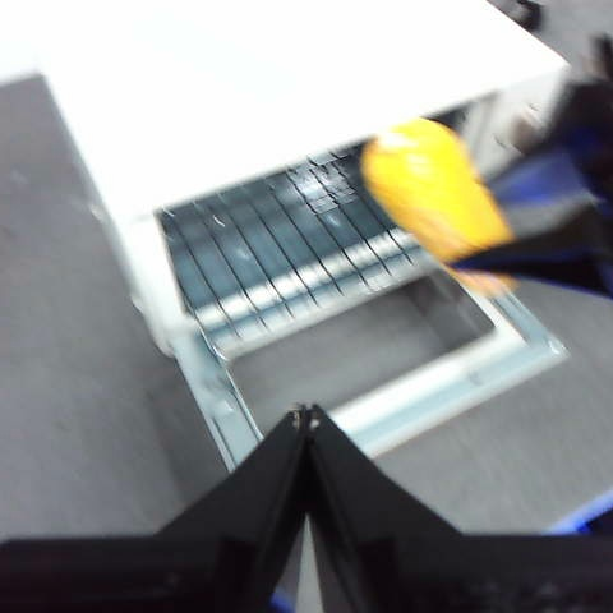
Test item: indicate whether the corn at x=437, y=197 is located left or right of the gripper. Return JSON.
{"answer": "right"}
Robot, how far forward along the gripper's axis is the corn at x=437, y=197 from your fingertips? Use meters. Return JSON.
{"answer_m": 0.256}
